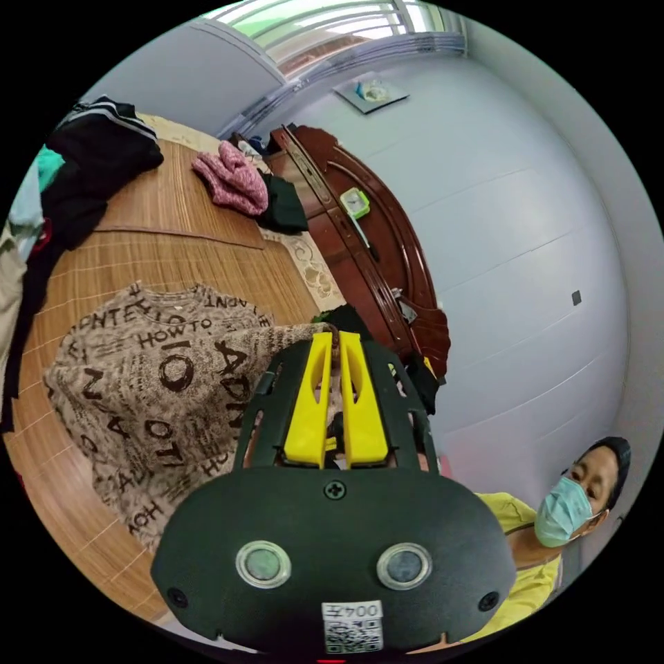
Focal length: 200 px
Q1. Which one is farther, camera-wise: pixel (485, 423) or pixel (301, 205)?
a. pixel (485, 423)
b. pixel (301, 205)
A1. a.

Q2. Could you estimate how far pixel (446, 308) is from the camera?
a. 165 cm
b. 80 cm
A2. a.

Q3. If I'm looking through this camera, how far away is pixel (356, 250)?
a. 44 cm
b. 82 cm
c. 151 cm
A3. c.

